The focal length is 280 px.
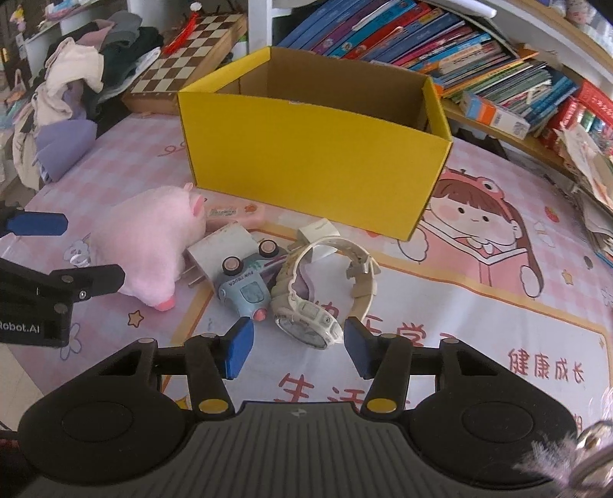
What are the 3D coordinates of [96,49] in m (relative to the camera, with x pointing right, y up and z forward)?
(-0.416, 0.428, 0.364)

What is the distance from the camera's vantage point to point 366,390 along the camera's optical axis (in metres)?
0.185

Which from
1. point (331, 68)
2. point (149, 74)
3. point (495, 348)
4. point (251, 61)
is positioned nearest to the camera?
point (495, 348)

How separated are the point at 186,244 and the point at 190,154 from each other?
11.2 cm

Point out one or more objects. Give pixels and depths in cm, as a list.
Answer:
- open yellow cardboard box (314, 165): 23.6 cm
- pink flat case (234, 215): 25.8 cm
- blue-grey toy truck (245, 285): 19.2 cm
- pink patterned table mat (479, 268): 25.7 cm
- white wristwatch (326, 291): 23.5 cm
- smaller white cube (318, 232): 23.9 cm

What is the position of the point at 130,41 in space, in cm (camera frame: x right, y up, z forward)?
(-35.2, 45.3, 40.1)

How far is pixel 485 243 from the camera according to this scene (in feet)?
0.911

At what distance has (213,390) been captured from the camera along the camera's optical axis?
62 mm

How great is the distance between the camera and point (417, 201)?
0.755 ft

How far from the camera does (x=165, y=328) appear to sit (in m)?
0.207

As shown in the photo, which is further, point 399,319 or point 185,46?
point 185,46

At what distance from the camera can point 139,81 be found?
0.413 metres

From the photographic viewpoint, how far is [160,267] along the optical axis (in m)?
0.193

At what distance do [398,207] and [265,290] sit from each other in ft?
0.456

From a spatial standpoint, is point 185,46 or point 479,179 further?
point 185,46

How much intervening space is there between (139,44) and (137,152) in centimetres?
34.6

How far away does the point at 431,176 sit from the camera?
206 mm

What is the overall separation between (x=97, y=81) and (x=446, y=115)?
2.108ft
